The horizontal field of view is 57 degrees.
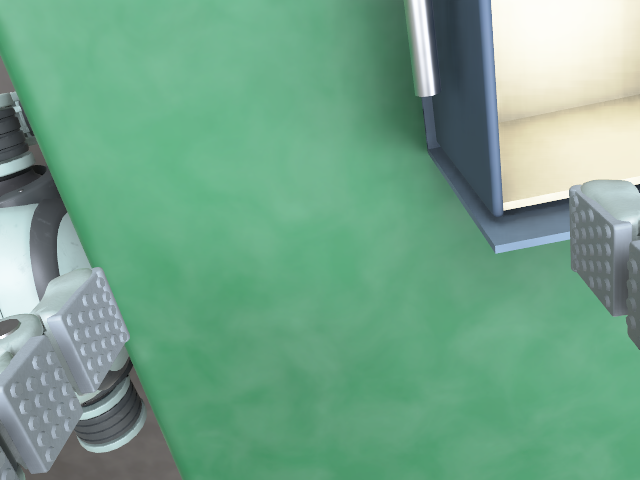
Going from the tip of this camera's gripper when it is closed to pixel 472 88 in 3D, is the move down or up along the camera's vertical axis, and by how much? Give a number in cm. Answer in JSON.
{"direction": "up", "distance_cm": 5.9}

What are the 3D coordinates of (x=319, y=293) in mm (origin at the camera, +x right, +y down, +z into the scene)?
(0, 30, 334)

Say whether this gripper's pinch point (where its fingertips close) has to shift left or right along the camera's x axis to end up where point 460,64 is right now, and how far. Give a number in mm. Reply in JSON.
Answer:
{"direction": "right", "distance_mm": 48}

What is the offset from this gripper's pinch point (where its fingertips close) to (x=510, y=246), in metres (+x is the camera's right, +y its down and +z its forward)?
(0.062, -0.004, 0.051)

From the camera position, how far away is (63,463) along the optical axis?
56.28 inches

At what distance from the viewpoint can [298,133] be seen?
0.292 m

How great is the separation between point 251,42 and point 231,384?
0.662 ft

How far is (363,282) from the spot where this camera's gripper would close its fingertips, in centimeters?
18.5

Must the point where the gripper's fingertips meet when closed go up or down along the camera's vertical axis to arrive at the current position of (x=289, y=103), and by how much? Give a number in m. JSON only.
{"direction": "up", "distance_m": 0.073}

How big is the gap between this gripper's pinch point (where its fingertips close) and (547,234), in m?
0.090

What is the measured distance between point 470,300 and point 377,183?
93 millimetres

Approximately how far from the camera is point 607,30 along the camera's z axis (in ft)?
0.883

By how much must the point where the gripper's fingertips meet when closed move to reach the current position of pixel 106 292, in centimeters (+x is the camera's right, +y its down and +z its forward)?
(-5.8, 0.7, 0.1)

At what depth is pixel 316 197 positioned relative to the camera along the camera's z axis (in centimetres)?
30.8

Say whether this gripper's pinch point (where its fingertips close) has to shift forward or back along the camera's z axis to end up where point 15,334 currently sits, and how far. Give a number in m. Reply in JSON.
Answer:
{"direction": "back", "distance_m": 0.025}

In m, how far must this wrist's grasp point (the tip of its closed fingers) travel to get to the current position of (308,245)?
0.171

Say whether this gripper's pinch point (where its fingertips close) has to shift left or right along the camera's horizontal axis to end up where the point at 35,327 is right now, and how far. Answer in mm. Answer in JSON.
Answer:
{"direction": "left", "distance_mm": 65}

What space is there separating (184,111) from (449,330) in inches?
7.69

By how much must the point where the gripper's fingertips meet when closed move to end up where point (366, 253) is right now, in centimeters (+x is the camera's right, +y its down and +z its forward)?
(2.2, 0.1, 17.5)

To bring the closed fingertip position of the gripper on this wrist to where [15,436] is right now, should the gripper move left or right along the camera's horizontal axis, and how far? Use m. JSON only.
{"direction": "left", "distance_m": 0.062}
